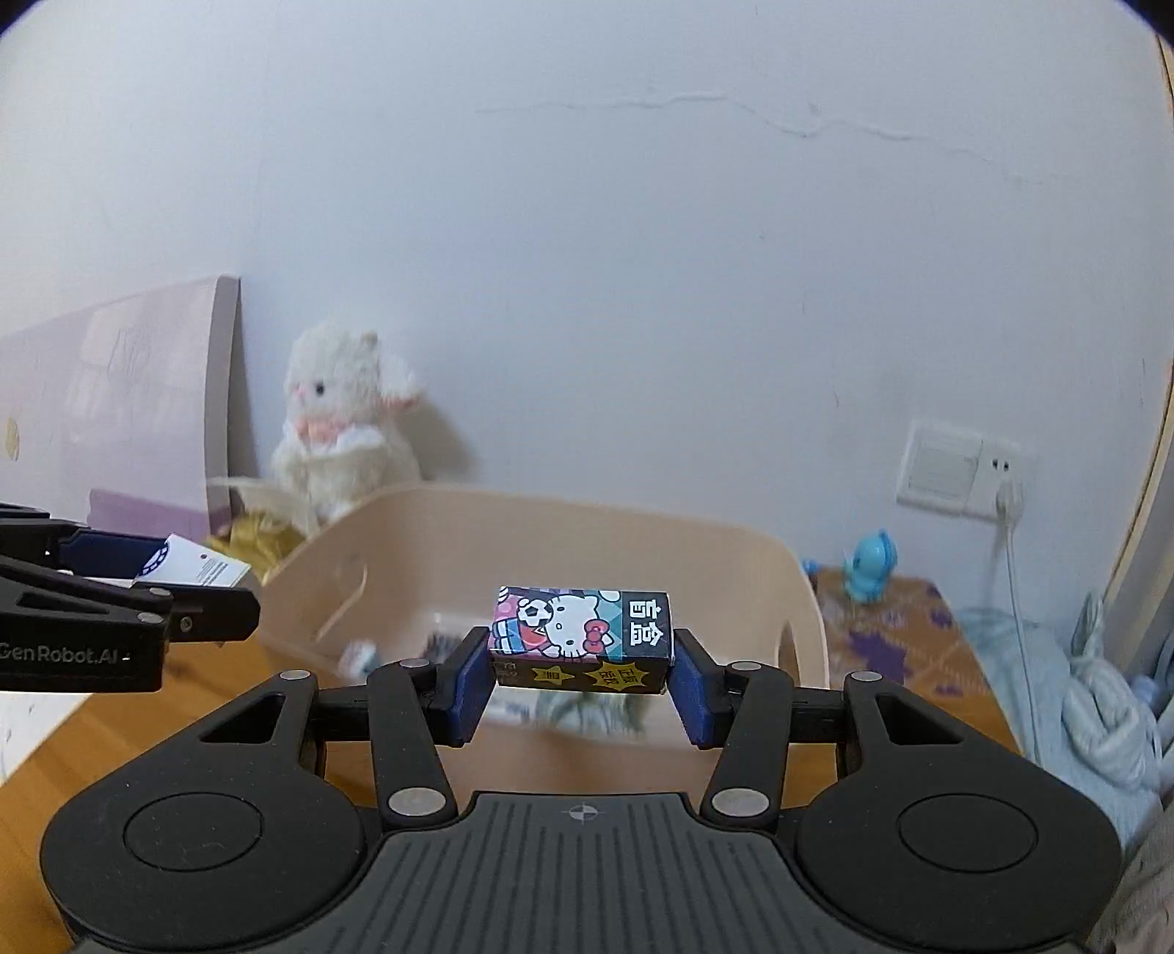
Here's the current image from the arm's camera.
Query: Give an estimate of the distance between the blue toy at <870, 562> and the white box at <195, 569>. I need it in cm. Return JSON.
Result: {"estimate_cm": 52.2}
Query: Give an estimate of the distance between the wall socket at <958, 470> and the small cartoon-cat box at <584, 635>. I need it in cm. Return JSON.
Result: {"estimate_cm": 52.9}
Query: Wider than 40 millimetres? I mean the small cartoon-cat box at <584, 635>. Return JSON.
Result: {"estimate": false}
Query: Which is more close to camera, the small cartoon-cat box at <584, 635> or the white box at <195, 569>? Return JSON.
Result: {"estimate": "small cartoon-cat box"}
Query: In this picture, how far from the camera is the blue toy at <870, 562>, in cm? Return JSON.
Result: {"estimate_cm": 47.6}
